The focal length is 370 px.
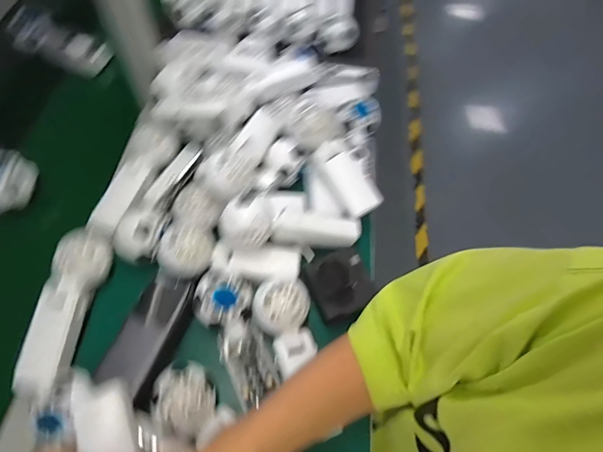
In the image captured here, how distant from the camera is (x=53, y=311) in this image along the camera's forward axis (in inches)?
15.42

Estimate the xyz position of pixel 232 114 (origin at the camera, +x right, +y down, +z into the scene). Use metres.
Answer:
(-0.098, -0.156, 0.509)

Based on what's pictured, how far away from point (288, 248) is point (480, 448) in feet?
0.965

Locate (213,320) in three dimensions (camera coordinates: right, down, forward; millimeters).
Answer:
(-97, 104, 400)

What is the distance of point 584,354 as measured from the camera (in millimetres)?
195

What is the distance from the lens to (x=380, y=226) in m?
1.588

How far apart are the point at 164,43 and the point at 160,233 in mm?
391

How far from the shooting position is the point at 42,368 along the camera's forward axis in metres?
0.366

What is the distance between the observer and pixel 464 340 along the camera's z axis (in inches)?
11.11

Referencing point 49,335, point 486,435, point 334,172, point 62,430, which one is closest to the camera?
point 486,435

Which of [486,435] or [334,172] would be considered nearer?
[486,435]

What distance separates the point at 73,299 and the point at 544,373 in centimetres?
43.6

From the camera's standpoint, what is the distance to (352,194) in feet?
1.591

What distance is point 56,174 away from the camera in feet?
2.027

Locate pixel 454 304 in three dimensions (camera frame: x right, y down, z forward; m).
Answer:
(0.121, 0.062, 0.295)

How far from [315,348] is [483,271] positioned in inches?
8.26

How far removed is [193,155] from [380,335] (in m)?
0.348

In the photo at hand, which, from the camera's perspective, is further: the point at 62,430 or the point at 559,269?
the point at 62,430

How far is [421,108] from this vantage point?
1723mm

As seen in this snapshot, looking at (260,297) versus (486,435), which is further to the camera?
(260,297)

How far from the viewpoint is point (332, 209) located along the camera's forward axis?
49.1 cm

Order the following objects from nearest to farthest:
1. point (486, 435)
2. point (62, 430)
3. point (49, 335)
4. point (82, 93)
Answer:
1. point (486, 435)
2. point (62, 430)
3. point (49, 335)
4. point (82, 93)

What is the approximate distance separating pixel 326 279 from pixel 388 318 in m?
0.104
